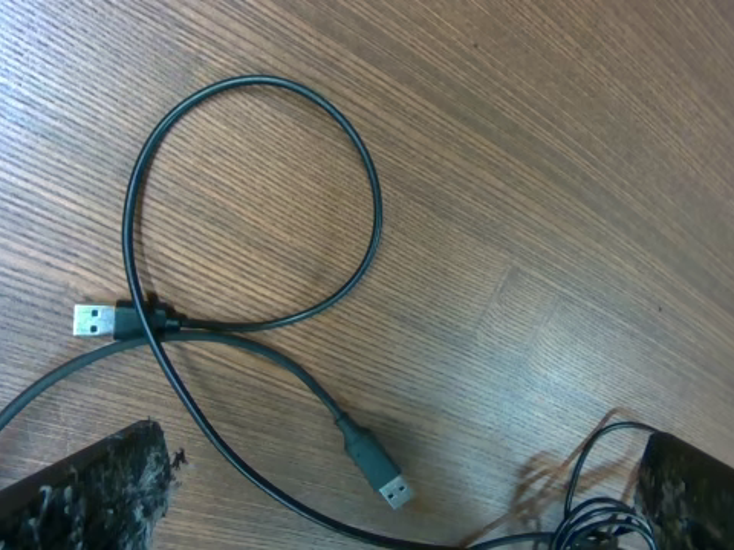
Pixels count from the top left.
how much behind the spot at (89, 71) is the spot at (551, 509)
Use a full sentence.
Answer: The extra depth of the spot at (551, 509) over the spot at (89, 71) is 108 millimeters.
Is the spot at (546, 167) less than 120 millimeters out from the lens? Write 1 for yes and 0 for no.
Answer: 0
How far into the scene is the spot at (607, 416), counting from the camera? Use a full sentence.
Answer: The spot at (607, 416) lies at roughly 286 millimeters from the camera.
Does the spot at (658, 147) sit beyond the 100 millimeters mark from the camera? Write 1 for yes and 0 for no.
Answer: 1
What's the camera's distance to the spot at (519, 93)? Use a full sentence.
Answer: From where the picture was taken, the spot at (519, 93) is about 230 millimeters away.
I need the actual distance from the spot at (89, 71) to the spot at (519, 93), not the on-screen one. Use a full sentence.
Answer: A straight line from the spot at (89, 71) to the spot at (519, 93) would be 175 millimeters long.
Tell me the distance from the camera to the spot at (633, 352). Use a full sentence.
Answer: The spot at (633, 352) has a depth from the camera of 284 millimeters.
